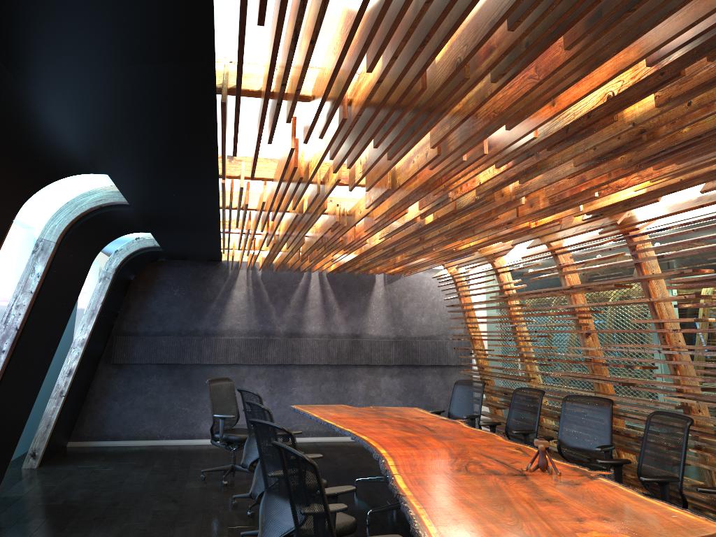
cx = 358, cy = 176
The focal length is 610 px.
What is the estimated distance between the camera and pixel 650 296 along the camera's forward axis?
570cm

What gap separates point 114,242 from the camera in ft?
40.9

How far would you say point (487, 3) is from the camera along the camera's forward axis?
90.8 inches

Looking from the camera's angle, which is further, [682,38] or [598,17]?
[682,38]

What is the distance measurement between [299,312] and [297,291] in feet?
1.28

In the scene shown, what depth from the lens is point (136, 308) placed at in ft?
34.8

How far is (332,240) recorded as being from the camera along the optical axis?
24.7 ft

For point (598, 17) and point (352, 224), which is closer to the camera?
point (598, 17)

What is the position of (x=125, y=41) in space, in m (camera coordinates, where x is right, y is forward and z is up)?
(-1.02, 2.70, 0.59)

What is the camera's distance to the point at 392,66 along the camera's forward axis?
2783 millimetres

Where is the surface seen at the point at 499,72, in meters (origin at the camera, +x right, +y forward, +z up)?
(0.61, 2.64, 0.45)

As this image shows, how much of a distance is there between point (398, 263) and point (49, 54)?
25.1 ft

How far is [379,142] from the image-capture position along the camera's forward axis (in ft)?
11.8

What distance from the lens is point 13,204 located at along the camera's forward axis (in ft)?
15.0

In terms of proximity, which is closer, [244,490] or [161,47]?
[161,47]

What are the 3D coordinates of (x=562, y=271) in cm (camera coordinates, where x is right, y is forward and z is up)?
(235, 705, -109)

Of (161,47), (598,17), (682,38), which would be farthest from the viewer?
(161,47)

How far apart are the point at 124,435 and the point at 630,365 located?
8082 mm

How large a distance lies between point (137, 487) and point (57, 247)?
131 inches

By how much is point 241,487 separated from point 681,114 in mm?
6680

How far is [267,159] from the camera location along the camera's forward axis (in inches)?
206

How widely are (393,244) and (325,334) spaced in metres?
4.21

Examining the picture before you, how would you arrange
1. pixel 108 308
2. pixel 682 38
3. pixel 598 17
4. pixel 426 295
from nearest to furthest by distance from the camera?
pixel 598 17, pixel 682 38, pixel 108 308, pixel 426 295
